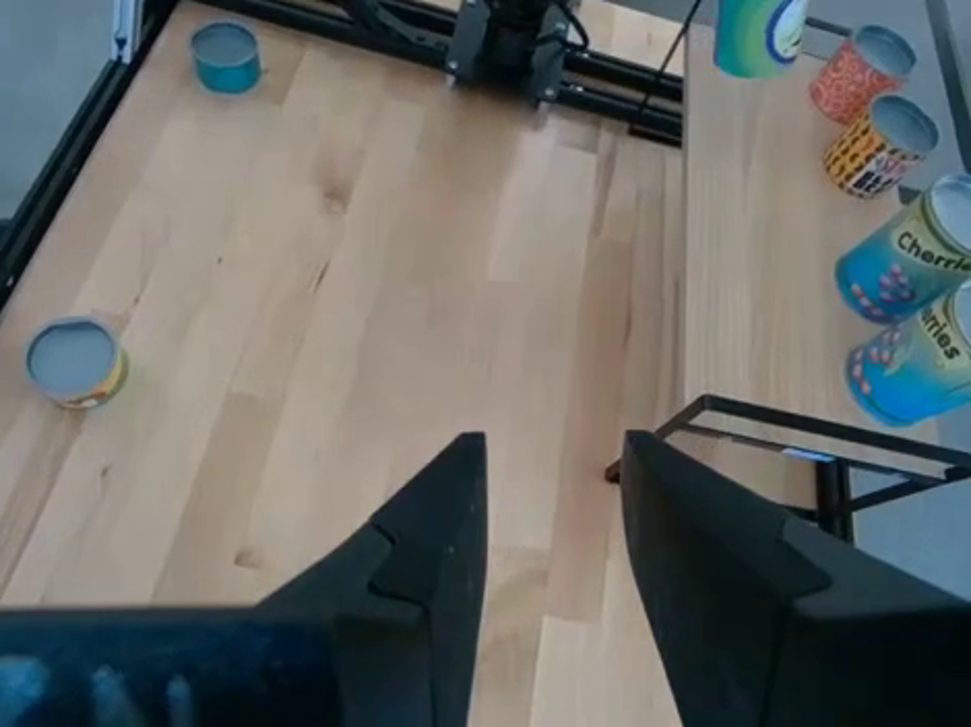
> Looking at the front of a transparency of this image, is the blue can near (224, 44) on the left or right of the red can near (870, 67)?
left
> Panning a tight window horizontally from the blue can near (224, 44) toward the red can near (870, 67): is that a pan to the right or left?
right
